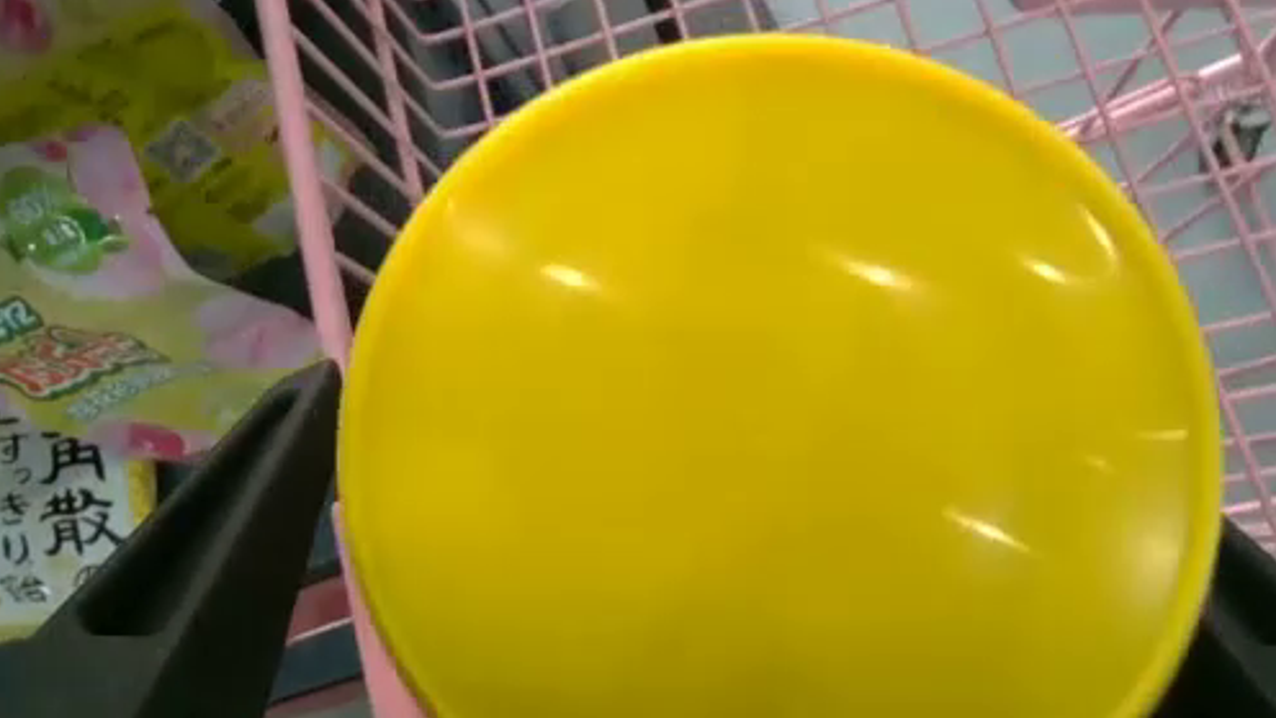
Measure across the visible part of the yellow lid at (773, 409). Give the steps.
Actual span ≈ 6.7 cm
Endpoints: (340, 409), (1215, 409)
Span in pixels = 1215 - 340 = 875 px
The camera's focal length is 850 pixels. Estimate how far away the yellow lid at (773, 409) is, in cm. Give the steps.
Depth = focal length · actual span / span in pixels = 850 · 6.7 / 875 = 6.5 cm
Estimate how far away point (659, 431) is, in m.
0.067
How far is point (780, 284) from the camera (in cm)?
6.6
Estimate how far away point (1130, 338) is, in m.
0.063
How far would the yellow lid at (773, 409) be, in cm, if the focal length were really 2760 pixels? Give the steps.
Depth = focal length · actual span / span in pixels = 2760 · 6.7 / 875 = 21.1 cm
